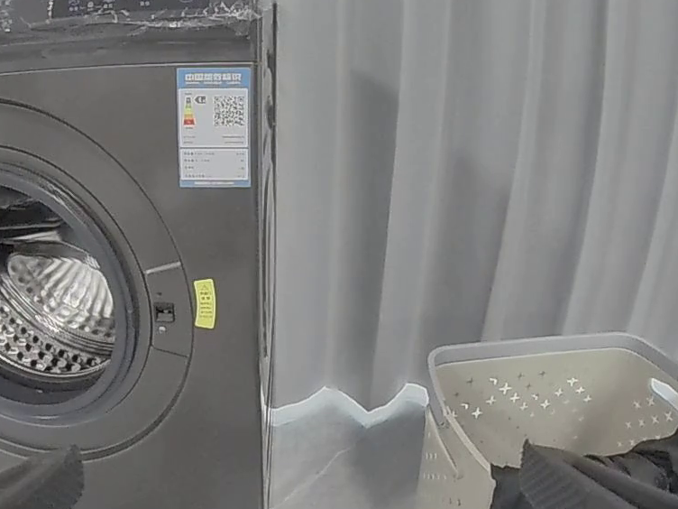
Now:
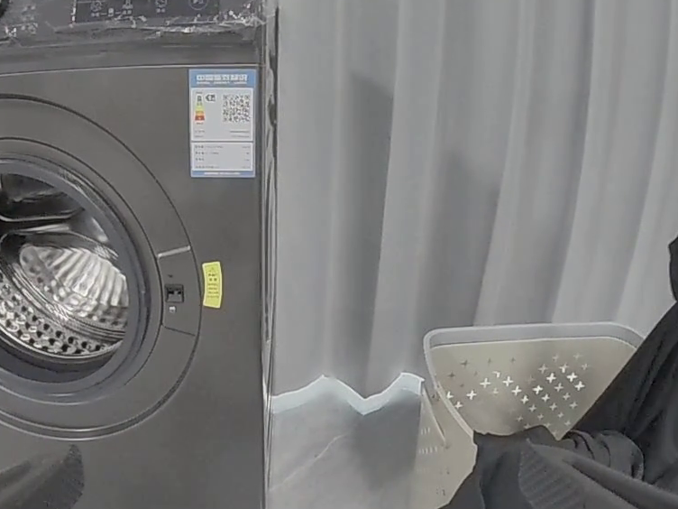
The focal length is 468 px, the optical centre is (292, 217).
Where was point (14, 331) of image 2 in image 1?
[1, 345]
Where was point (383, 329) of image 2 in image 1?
[387, 340]
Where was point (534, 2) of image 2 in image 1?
out of view
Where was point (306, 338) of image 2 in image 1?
[307, 351]
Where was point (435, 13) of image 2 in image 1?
[441, 8]
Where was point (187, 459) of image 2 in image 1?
[181, 484]
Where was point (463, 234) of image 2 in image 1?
[471, 240]
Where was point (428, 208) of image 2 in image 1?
[434, 213]
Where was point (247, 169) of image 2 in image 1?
[242, 177]
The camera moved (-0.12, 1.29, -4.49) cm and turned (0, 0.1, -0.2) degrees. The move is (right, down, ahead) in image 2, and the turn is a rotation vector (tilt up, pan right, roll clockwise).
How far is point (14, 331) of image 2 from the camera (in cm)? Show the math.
Match in image 1: (1, 345)
Lens distortion: too large to triangulate
Depth by eye ~ 65.8 cm
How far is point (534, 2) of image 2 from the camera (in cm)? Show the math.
Match in image 1: out of view, so can't triangulate
Depth by eye ~ 80.6 cm
